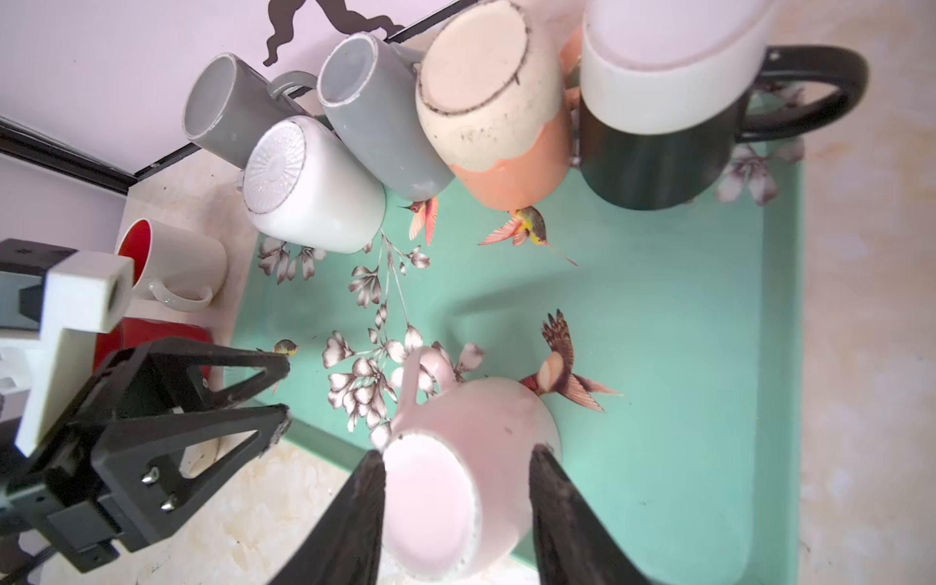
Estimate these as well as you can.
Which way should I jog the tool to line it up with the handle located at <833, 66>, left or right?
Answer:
right
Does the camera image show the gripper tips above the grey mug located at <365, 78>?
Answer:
no
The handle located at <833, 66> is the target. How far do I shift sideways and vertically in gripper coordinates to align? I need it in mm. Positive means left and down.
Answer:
-156, -102
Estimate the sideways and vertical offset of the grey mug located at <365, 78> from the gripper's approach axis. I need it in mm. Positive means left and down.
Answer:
59, -102
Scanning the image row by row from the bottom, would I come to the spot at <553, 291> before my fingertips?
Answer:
no
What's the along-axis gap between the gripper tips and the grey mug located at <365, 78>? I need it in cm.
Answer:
17.6
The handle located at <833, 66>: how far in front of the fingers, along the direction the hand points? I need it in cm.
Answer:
9.7
